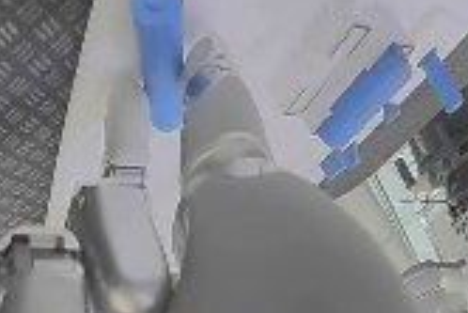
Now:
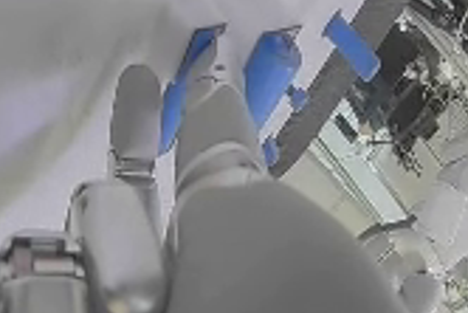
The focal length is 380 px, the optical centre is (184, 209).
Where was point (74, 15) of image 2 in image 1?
out of view
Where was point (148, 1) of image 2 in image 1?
out of view
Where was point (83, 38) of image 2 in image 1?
[287, 1]
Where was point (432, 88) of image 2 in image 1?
out of view
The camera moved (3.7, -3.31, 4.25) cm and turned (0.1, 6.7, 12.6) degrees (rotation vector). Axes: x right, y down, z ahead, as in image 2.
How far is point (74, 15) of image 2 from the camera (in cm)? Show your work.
Same point in image 1: out of view, so can't triangulate
Estimated depth ≈ 9.1 cm
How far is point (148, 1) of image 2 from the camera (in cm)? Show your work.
Same point in image 1: out of view, so can't triangulate
Estimated depth ≈ 10.8 cm
